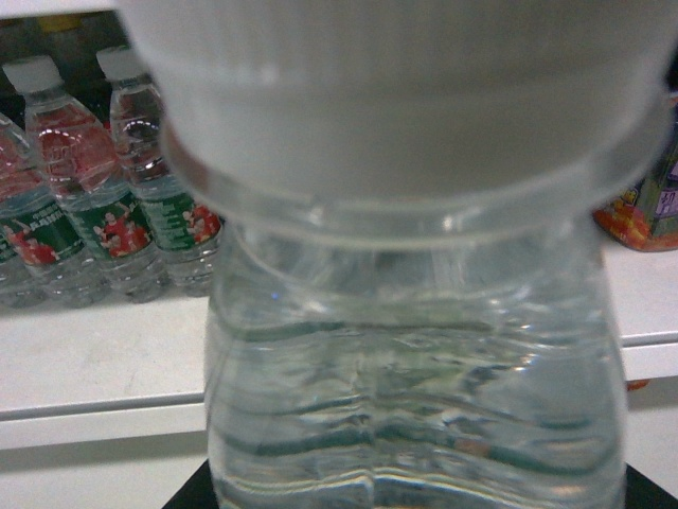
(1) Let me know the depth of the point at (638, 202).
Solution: Its depth is about 0.380 metres.
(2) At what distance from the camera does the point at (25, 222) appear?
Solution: The depth is 0.354 metres.
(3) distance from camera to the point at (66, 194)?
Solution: About 0.340 metres from the camera.
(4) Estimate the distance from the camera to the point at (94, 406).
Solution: The camera is 0.352 metres from the point at (94, 406).
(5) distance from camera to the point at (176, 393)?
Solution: 0.349 metres from the camera.
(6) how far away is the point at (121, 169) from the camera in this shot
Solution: The point at (121, 169) sits about 0.346 metres away.
